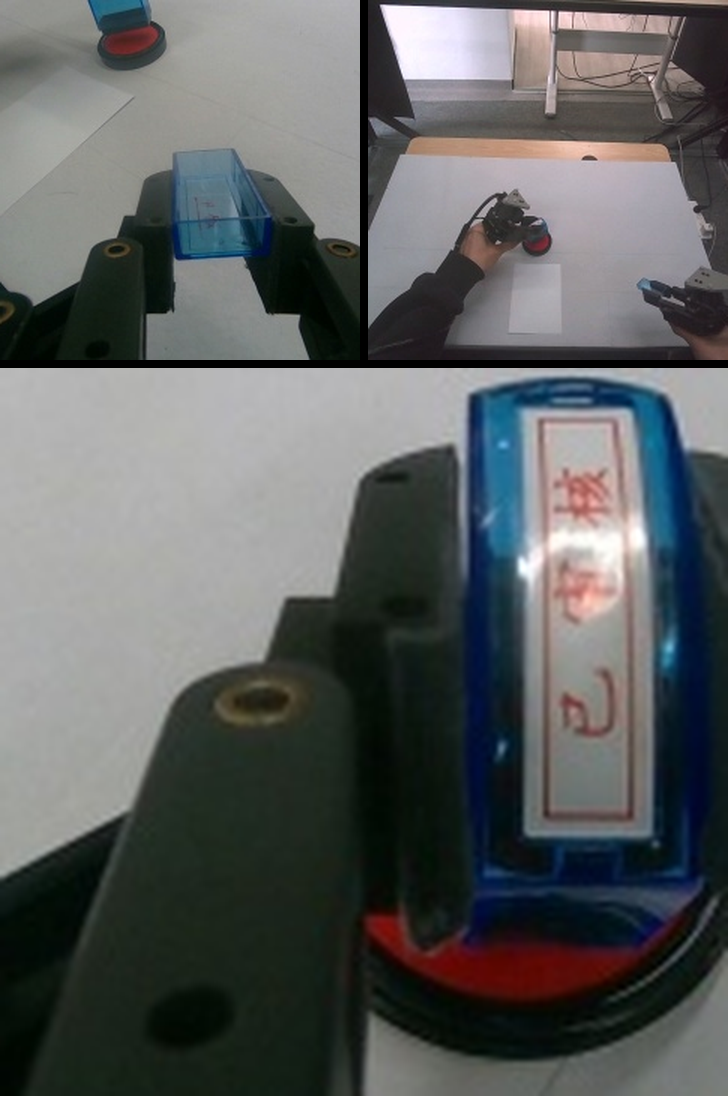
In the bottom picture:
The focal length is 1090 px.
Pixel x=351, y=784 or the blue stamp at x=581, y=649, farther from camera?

The blue stamp at x=581, y=649 lies farther out.

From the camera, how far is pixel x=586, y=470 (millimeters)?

The depth is 100 millimeters.

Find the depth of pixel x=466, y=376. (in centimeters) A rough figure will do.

About 19 centimeters from the camera.

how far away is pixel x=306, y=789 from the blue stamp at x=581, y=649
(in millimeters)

About 35 millimeters, straight-line.

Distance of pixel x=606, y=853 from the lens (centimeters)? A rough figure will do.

Its depth is about 10 centimeters.

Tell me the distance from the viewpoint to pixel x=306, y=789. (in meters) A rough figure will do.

Around 0.07 meters.

